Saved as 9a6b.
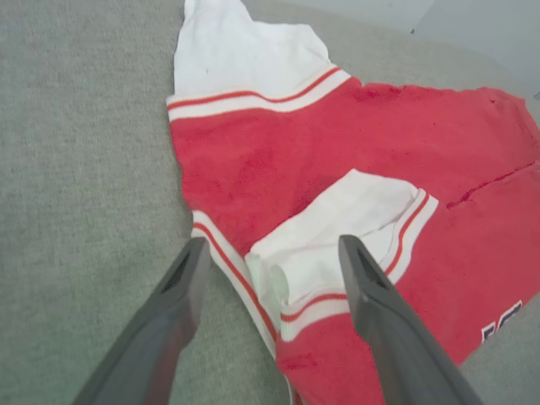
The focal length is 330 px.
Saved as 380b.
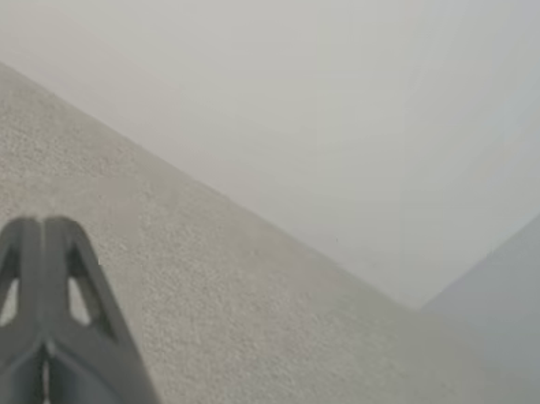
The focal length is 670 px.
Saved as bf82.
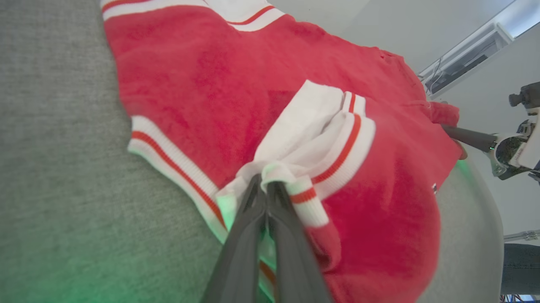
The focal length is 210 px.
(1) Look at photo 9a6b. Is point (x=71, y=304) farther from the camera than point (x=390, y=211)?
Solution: No.
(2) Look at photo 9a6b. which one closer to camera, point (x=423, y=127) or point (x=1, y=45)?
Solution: Point (x=1, y=45).
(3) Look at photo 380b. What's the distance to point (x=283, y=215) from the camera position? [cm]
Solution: About 82 centimeters.
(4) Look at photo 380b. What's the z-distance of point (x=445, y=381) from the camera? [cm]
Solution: About 54 centimeters.
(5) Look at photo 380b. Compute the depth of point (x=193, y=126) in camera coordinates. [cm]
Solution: About 71 centimeters.
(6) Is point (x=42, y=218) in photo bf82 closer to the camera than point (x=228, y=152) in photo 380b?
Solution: Yes.
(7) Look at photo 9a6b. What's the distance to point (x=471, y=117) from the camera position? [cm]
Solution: About 34 centimeters.
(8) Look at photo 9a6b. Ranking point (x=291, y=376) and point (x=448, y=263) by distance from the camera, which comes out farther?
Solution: Point (x=448, y=263).
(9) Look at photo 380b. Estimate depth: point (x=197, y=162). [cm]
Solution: About 74 centimeters.
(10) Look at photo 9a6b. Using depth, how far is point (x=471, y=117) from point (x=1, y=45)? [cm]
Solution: About 41 centimeters.
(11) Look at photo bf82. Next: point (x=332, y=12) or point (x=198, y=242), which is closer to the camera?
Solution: Point (x=198, y=242).
